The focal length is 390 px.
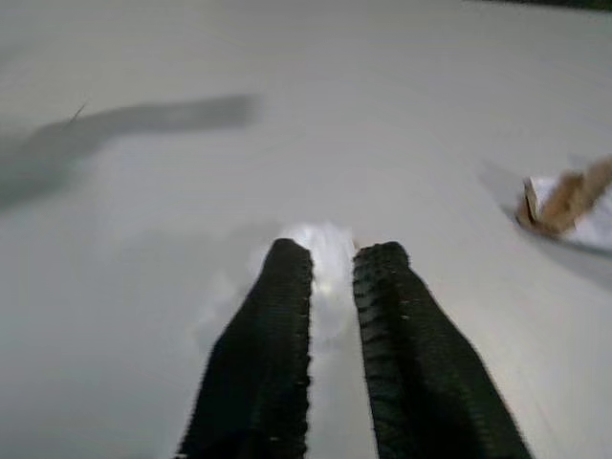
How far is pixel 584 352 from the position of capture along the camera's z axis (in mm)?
181

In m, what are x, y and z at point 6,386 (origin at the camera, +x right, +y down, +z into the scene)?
(-0.112, 0.059, 0.144)

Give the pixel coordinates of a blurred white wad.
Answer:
[320,249]

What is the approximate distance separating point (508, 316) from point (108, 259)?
0.645 ft

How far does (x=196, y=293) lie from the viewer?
18.0 centimetres

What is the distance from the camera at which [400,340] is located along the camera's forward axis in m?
0.067

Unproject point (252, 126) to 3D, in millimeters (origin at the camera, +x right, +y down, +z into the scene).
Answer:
(-40, -73, 282)

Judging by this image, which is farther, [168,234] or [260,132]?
[260,132]

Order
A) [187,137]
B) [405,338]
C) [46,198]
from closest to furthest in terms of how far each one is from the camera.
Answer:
1. [405,338]
2. [46,198]
3. [187,137]

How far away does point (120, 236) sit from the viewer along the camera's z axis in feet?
0.651

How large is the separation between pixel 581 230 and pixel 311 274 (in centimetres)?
19.9

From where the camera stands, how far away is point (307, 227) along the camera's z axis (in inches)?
8.49

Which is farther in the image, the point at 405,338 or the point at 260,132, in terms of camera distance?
the point at 260,132

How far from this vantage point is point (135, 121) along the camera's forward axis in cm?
27.0

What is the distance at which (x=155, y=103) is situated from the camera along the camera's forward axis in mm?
289

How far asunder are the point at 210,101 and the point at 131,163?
0.293ft

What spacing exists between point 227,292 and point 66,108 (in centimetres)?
19.7

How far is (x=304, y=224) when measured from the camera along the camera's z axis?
21.7cm
